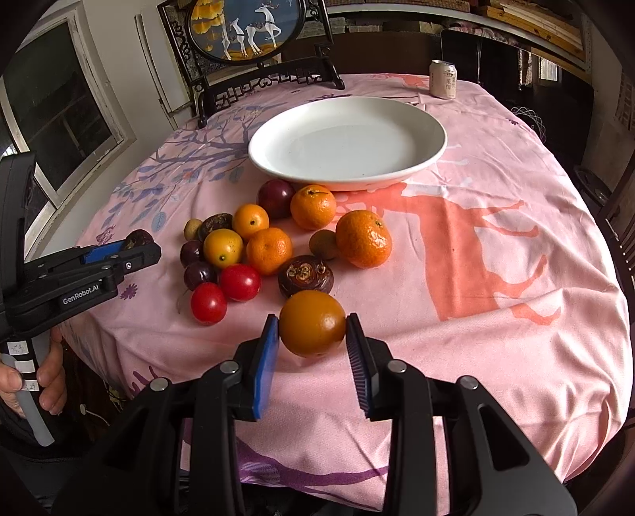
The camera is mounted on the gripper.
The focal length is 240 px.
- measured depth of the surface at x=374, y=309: 166mm
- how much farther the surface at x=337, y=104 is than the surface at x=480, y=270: 186mm
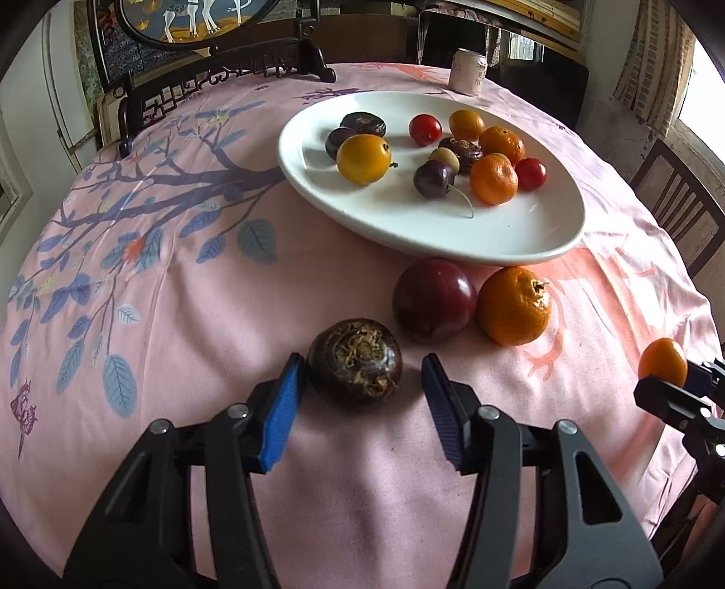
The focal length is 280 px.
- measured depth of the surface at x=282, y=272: 151mm
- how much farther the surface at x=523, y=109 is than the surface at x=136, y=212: 180mm
